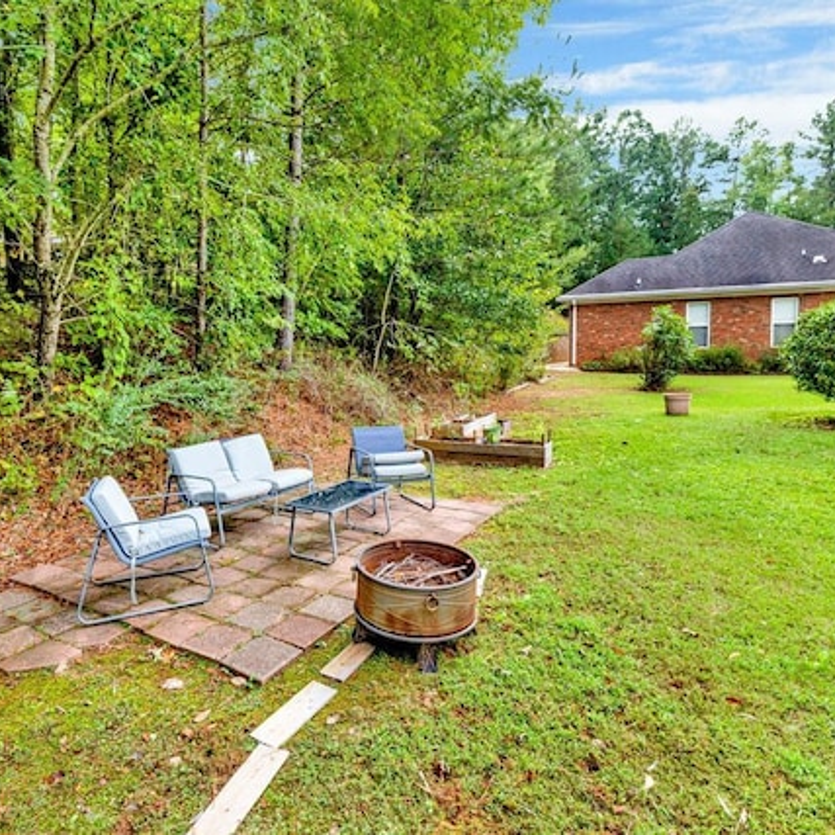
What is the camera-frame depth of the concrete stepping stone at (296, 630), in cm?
315.5
